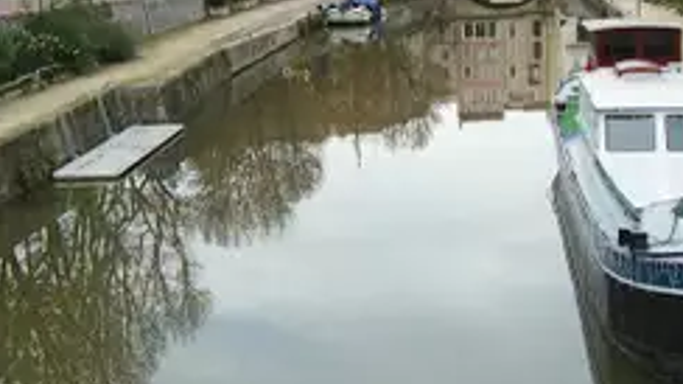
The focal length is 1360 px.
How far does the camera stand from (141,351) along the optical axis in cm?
1635

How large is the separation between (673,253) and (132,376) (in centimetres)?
641

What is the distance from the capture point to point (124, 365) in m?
15.9

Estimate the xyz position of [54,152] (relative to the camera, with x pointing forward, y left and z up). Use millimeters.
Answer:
(27313, 5659, 800)

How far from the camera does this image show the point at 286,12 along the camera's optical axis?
68849mm

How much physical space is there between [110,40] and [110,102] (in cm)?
684

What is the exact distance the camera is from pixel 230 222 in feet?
76.4

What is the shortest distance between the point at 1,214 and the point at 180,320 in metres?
7.23

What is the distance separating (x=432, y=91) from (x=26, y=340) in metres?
27.2

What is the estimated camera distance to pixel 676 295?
39.9ft

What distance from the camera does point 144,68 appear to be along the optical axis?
38.7 m

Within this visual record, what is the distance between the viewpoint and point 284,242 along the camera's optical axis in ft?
70.9

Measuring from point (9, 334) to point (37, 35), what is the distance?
19.0 m

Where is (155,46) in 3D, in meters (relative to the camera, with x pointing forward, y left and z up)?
(46.89, 6.38, 5.02)

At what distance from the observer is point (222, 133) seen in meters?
34.2

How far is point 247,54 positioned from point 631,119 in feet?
114

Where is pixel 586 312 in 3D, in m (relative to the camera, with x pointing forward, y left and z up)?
(16.39, -2.96, -1.45)

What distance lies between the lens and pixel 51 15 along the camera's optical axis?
3607cm
